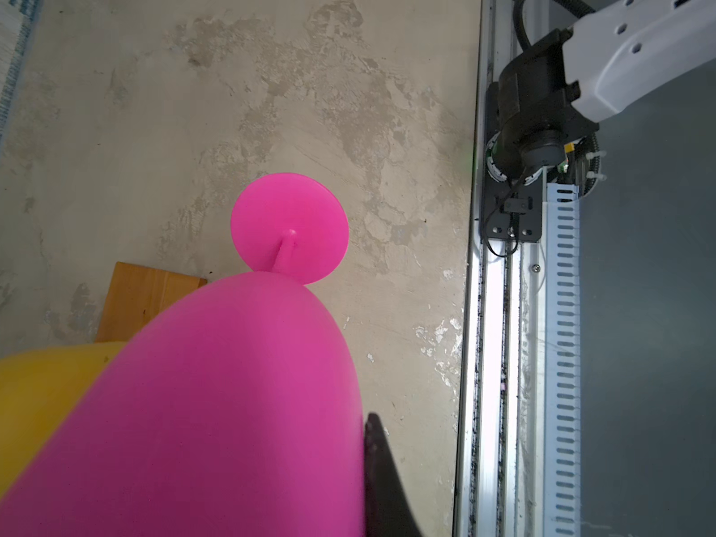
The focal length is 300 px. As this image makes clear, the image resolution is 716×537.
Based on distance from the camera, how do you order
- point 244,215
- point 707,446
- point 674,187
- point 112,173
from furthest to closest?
point 112,173
point 674,187
point 707,446
point 244,215

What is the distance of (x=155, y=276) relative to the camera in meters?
0.392

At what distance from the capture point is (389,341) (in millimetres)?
377

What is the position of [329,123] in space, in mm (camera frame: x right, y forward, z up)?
(-40, 418, 191)

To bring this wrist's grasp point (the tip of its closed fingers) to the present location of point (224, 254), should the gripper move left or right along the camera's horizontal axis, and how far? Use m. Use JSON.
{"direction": "left", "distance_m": 0.180}

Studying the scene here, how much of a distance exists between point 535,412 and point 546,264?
16.3 centimetres

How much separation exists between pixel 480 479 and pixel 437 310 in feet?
0.606

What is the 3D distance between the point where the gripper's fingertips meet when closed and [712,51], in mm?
293

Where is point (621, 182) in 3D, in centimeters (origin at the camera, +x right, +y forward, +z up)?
(32.9, 37.1, 10.1)

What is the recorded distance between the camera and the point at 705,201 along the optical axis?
35.8 cm

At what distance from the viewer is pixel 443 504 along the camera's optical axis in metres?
0.351

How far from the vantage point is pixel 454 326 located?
1.220 feet

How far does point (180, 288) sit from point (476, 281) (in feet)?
1.234

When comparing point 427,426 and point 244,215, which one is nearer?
point 244,215

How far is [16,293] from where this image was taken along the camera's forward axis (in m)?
0.432

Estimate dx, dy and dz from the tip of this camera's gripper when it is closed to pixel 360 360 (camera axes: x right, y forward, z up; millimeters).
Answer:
(3, 282, -58)

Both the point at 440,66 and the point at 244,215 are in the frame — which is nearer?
the point at 244,215

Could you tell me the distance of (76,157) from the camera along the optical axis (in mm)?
449

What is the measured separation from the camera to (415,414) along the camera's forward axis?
365mm

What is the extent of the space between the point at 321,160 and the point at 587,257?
357mm

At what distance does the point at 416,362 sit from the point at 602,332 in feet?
0.721

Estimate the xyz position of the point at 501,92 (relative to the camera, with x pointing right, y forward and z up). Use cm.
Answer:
(13.3, 27.2, 15.2)

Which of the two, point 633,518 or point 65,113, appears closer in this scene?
point 633,518

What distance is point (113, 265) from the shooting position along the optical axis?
16.64 inches

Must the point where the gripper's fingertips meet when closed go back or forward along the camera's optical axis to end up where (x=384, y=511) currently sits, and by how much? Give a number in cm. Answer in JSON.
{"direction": "back", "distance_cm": 3.1}

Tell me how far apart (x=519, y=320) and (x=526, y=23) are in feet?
1.244

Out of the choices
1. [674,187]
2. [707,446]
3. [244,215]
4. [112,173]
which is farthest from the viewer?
[112,173]
